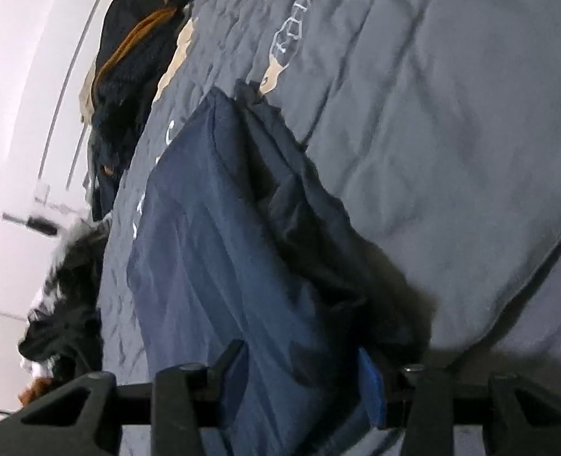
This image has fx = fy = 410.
Operator: Which has more distance from the camera: the surface at <188, 208> or the surface at <281, 363>?
Robot: surface at <188, 208>
Operator: Which has more distance from the camera: the surface at <323, 119> or the surface at <244, 65>?
Robot: surface at <244, 65>
Operator: Which has more distance from the camera: the surface at <328, 320> or the surface at <302, 129>?
Robot: surface at <302, 129>
